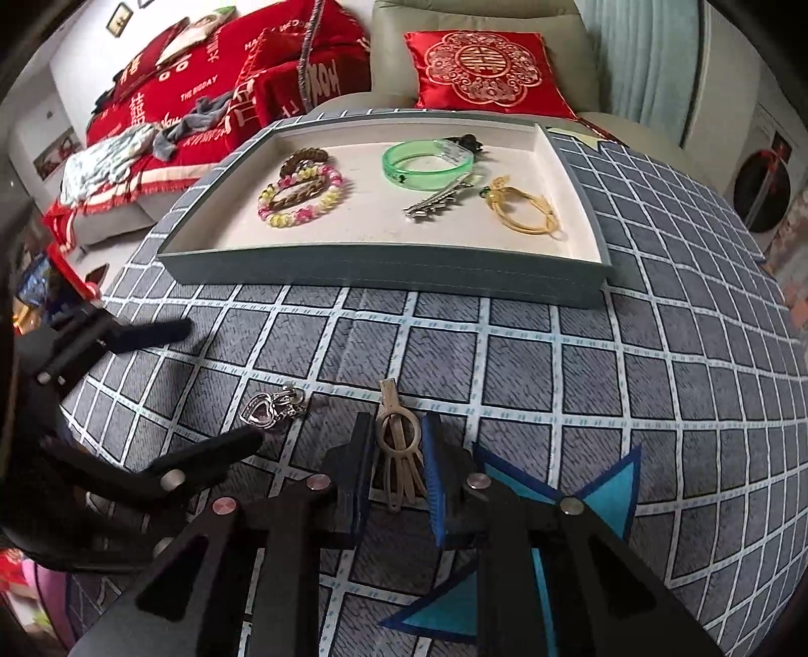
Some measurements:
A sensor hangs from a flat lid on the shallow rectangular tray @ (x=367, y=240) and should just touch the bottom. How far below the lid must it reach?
31mm
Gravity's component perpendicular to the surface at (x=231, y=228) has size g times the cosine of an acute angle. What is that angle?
2 degrees
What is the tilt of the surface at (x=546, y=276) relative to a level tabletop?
88 degrees
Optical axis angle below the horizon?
56 degrees
